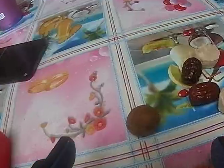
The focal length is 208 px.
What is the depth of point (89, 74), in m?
0.220
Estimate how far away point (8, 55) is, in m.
0.263
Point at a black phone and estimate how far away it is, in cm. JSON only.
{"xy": [6, 67], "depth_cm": 24.5}
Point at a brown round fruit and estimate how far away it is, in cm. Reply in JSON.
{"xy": [143, 121], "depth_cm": 15.0}
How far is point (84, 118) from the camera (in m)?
0.184
